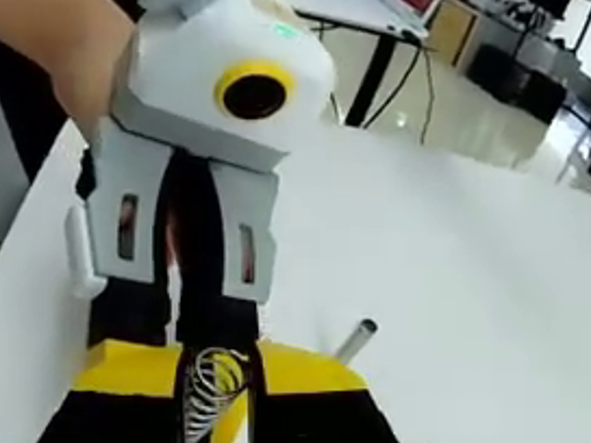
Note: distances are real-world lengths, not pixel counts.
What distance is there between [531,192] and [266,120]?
2.251 ft

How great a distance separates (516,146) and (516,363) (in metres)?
3.507

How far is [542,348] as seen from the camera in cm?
40.3

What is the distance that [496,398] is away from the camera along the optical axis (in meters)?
0.333

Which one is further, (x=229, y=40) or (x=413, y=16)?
(x=413, y=16)

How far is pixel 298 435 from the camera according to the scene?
0.074m

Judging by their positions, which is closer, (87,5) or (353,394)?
(353,394)

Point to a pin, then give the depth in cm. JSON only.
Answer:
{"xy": [353, 342], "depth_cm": 27.3}

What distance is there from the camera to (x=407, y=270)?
16.65 inches

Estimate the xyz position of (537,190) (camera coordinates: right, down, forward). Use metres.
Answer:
(0.431, -0.039, 0.732)

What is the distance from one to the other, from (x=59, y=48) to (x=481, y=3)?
17.484 feet

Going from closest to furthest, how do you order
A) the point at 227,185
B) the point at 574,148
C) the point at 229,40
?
the point at 229,40 → the point at 227,185 → the point at 574,148

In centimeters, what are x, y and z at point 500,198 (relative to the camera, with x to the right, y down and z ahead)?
(30.8, -2.4, 64.0)

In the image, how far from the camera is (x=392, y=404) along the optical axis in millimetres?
299

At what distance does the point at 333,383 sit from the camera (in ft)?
0.297

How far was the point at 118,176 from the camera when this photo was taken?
0.159 metres

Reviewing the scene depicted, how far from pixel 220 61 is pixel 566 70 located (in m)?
5.492

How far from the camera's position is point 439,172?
62.4 cm
